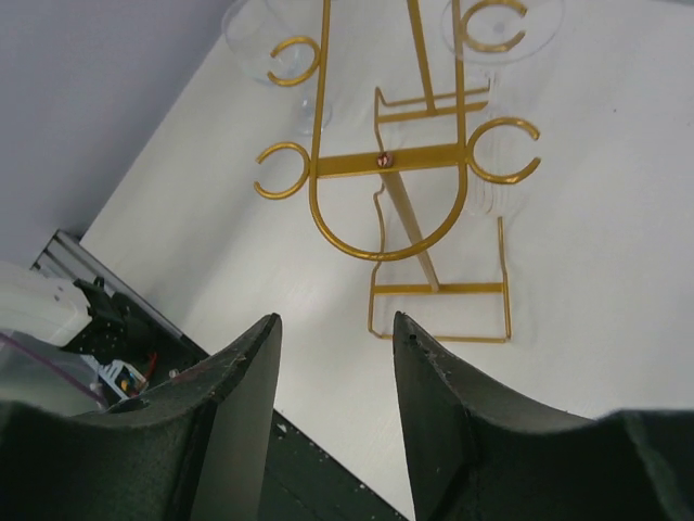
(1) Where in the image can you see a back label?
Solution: Not found.
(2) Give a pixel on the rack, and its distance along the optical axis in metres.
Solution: (406, 164), 0.213 meters
